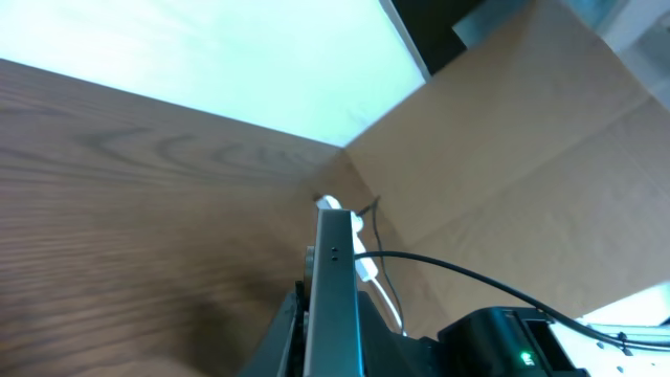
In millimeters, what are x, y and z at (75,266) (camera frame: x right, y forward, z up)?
(-235, 301, -70)

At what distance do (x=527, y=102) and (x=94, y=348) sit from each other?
106.8 centimetres

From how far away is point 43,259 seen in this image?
0.934 ft

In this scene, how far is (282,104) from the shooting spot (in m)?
0.76

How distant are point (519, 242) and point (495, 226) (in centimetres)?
7.6

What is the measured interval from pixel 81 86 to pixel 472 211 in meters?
0.97

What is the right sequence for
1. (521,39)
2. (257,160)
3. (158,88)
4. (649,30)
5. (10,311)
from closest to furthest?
1. (10,311)
2. (158,88)
3. (257,160)
4. (521,39)
5. (649,30)

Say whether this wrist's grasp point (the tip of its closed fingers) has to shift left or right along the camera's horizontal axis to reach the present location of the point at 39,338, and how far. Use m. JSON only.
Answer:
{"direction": "left", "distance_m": 0.223}

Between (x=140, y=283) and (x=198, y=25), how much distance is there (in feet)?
1.12

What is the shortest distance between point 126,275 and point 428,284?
0.94 metres

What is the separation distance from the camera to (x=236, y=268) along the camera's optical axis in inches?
18.17

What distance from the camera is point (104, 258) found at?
32.6 centimetres

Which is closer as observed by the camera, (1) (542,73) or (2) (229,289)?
(2) (229,289)

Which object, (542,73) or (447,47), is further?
(447,47)

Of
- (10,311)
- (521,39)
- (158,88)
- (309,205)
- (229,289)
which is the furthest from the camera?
(521,39)

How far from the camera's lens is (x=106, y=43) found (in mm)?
411

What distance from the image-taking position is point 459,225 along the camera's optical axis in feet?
3.45

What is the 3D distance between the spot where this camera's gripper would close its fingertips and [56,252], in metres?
0.32

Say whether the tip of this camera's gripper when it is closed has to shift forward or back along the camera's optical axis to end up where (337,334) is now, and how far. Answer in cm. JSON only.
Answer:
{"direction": "back", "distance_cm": 2.5}

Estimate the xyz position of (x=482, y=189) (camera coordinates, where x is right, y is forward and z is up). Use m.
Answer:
(0.433, 1.018, -0.001)

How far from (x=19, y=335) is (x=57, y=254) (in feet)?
0.23

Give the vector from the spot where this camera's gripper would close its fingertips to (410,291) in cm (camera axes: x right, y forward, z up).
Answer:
(20.3, 84.4, -25.1)

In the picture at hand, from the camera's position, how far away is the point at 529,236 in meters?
0.96

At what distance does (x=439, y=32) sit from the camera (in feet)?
3.14

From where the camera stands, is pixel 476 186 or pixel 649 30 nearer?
pixel 476 186

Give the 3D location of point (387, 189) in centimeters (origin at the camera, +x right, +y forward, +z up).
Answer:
(17.0, 115.8, -0.1)

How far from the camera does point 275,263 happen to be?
0.54m
